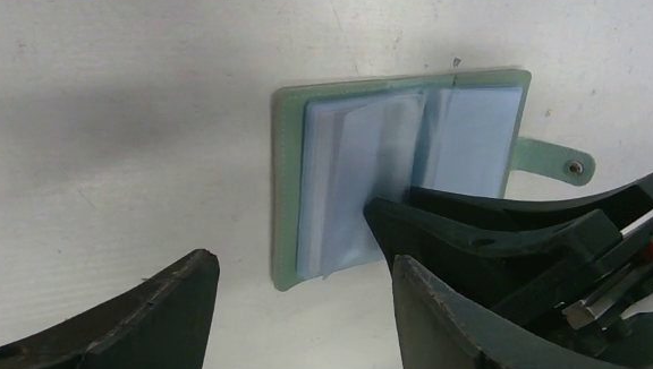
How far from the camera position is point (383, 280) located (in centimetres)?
29.7

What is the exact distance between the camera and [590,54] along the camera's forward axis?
314mm

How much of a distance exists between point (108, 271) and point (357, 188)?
4.79 inches

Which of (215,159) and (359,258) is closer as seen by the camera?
(215,159)

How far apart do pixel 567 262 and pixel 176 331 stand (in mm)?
121

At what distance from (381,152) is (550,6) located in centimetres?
13.2

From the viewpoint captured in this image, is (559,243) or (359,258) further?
(359,258)

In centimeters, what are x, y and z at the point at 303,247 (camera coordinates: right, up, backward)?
(-1.2, -3.3, -25.3)

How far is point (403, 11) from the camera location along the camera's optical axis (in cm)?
23.1

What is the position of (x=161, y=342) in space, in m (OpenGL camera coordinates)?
(-0.034, -0.033, -0.100)

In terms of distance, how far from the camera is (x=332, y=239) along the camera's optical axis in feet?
0.830

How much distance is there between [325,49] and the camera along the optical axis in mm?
217

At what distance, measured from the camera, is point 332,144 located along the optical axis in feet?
0.767

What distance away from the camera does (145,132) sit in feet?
0.627

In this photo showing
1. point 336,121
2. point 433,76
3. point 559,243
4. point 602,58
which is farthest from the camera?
point 602,58

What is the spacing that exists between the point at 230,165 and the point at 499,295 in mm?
122

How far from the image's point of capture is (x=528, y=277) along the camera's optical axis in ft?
0.562

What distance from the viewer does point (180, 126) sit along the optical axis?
19.7 cm

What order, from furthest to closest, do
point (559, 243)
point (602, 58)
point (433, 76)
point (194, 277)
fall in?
1. point (602, 58)
2. point (433, 76)
3. point (559, 243)
4. point (194, 277)

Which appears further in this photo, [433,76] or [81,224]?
[433,76]

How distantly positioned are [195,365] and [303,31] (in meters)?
0.141

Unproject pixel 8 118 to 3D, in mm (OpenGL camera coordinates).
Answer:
(-108, 23, -165)

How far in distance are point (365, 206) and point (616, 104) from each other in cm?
22.1
